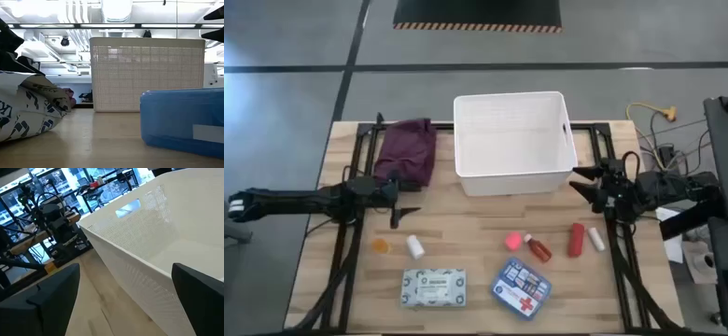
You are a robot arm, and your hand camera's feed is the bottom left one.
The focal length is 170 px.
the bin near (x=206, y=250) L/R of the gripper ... Right.
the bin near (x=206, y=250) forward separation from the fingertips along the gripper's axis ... 31.7 centimetres.
